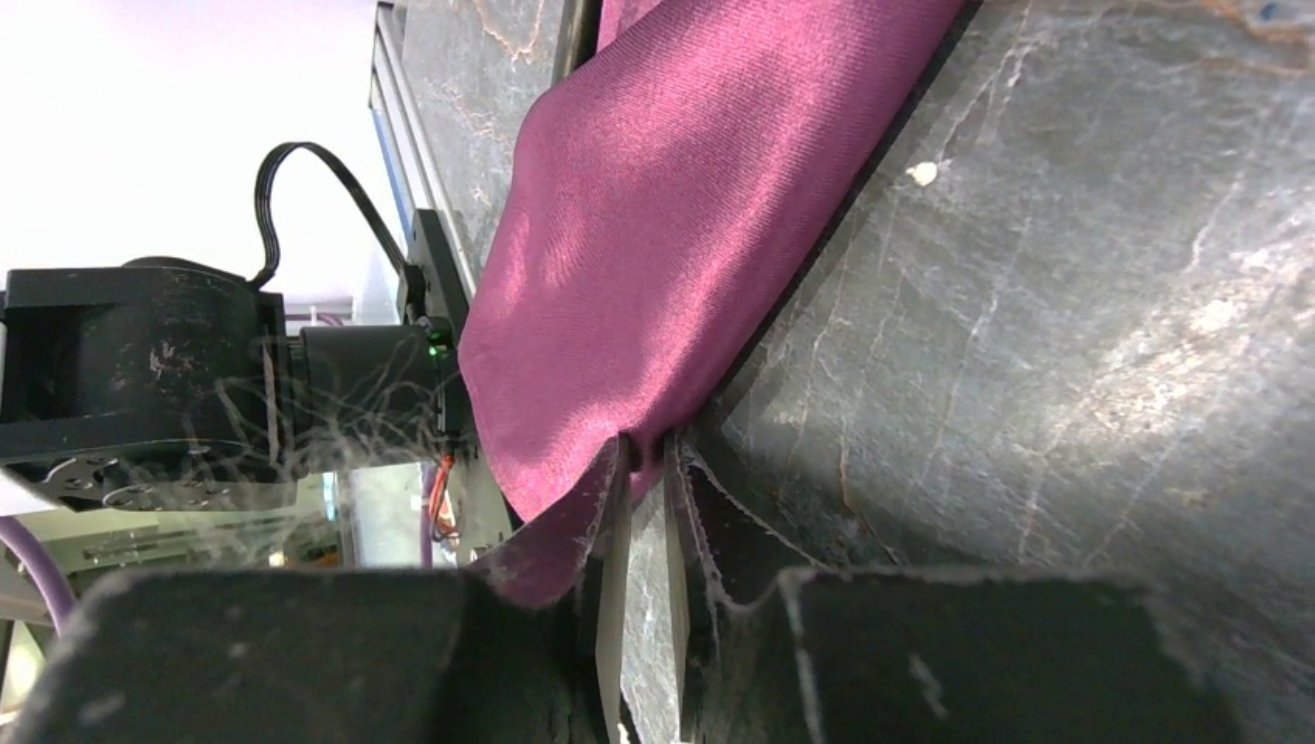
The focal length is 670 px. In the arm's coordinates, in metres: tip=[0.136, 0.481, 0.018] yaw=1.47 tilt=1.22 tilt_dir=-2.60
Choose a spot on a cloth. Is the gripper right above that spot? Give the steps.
Cloth: pixel (697, 146)
Spot straight below the gripper: (646, 449)
Error right in the image: about 0.032 m
Error up in the image: about 0.057 m
Image right, in the arm's axes = (cos(yaw), sin(yaw)) = (cos(1.47), sin(1.47)) = (0.101, 0.995)
Image up, in the arm's axes = (-sin(yaw), cos(yaw)) = (-0.995, 0.101)
Move = error right * image right + error up * image up = 0.032 * (0.101, 0.995) + 0.057 * (-0.995, 0.101) = (-0.053, 0.038) m
New position = tip + move = (0.136, 0.481) + (-0.053, 0.038) = (0.083, 0.519) m
Distance to move = sqrt((-0.053)^2 + 0.038^2) = 0.065 m
Lined up (within 0.02 m)? 0.065 >= 0.02, so no
